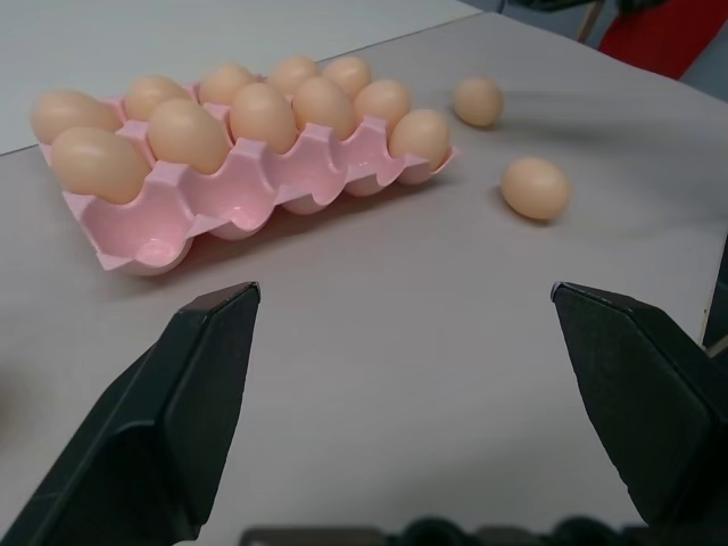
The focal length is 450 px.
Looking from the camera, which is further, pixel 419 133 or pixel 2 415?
pixel 419 133

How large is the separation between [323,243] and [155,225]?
9.2 centimetres

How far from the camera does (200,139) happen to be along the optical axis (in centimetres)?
24.7

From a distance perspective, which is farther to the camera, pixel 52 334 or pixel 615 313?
pixel 52 334

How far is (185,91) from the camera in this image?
0.281m

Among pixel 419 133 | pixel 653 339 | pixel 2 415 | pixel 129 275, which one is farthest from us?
pixel 419 133

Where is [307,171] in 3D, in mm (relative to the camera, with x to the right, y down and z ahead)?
(-35, -63, 275)

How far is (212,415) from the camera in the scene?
0.236 ft

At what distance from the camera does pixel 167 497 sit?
0.063m

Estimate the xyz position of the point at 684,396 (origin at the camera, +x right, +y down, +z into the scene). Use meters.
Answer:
(0.045, 0.017, 0.063)

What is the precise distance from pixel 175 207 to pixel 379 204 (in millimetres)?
130

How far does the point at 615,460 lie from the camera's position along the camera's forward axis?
8.0cm

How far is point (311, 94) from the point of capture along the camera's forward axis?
0.288 meters

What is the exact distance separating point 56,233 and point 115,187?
0.153ft

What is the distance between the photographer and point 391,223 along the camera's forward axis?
11.47 inches

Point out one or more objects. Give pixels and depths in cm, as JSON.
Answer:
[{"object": "carton", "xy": [126, 243], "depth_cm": 22.3}]

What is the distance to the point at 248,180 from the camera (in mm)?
253

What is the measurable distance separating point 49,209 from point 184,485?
0.819ft
